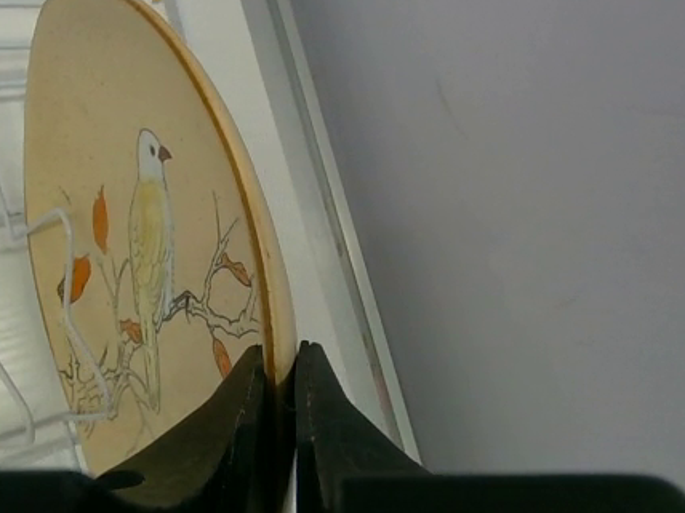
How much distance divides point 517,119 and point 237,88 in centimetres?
16.9

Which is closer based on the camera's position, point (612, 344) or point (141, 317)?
point (141, 317)

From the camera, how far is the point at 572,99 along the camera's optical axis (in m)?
0.306

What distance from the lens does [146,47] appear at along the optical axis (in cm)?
17.2

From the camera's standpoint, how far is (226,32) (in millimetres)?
395

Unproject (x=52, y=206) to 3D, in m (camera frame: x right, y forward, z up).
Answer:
(-0.122, 0.260, 0.021)

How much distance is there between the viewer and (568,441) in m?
0.348

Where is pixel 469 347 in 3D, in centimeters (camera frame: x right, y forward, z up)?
(7.8, 39.1, -5.6)

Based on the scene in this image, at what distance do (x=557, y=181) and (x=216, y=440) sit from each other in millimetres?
273

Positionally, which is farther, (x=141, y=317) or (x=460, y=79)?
(x=460, y=79)

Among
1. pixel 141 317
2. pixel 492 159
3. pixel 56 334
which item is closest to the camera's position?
pixel 141 317

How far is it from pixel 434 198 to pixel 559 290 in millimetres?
95

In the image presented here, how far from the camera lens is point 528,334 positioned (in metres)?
0.355

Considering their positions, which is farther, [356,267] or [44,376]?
[356,267]

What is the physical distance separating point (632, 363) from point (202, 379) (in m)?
0.217

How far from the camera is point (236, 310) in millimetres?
171

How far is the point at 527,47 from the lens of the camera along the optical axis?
1.045ft

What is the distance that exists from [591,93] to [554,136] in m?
0.027

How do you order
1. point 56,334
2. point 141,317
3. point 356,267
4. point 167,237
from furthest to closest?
point 356,267 → point 56,334 → point 141,317 → point 167,237

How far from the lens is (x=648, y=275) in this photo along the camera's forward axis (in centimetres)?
29.4

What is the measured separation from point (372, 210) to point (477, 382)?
0.438ft

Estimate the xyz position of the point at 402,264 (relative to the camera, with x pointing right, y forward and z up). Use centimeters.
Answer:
(3.9, 42.2, -0.6)

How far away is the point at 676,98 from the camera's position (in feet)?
0.884
